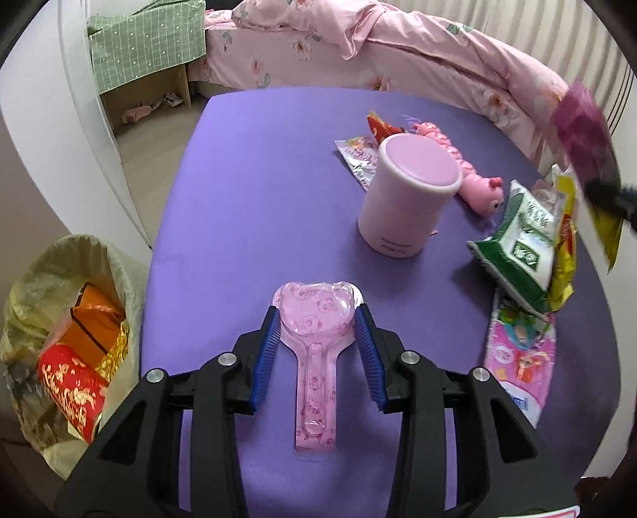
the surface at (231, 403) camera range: 6.2 cm
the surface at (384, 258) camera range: 16.0 cm
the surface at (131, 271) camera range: 13.9 cm
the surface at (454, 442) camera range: 9.5 cm
